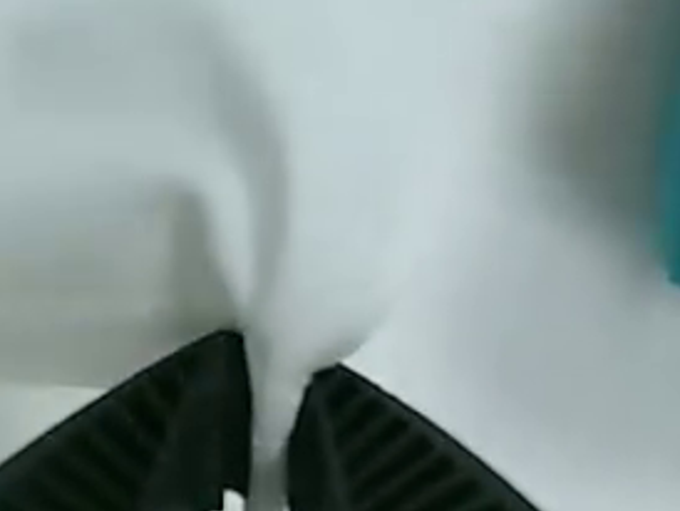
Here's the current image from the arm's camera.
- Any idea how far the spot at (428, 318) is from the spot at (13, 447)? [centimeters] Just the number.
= 7.4
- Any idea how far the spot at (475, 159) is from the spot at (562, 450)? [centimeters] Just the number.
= 5.3
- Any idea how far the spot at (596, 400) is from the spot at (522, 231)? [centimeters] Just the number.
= 3.2
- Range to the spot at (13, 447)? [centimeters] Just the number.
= 19.1
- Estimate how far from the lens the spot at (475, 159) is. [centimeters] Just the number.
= 18.9
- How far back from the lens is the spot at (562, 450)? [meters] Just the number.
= 0.196
